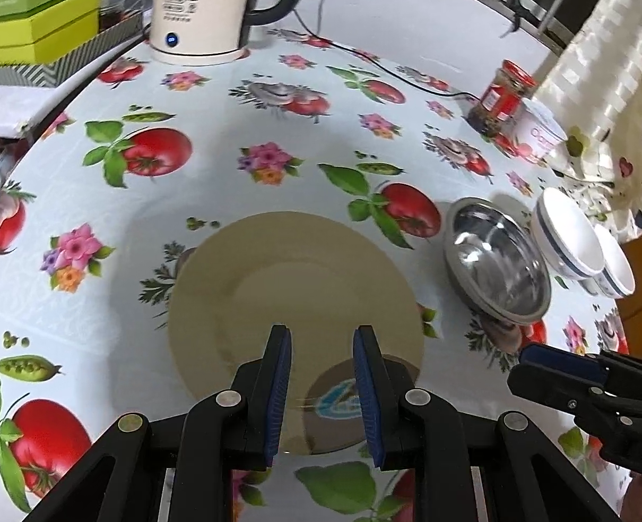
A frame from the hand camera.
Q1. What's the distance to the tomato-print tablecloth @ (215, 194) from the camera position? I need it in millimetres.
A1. 247mm

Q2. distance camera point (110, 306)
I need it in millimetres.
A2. 177mm

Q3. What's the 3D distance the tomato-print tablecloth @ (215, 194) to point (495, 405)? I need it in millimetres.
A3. 284mm

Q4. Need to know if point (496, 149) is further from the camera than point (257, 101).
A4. Yes

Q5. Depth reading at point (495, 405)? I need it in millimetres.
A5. 218mm

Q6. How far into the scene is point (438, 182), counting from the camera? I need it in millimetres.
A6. 347mm

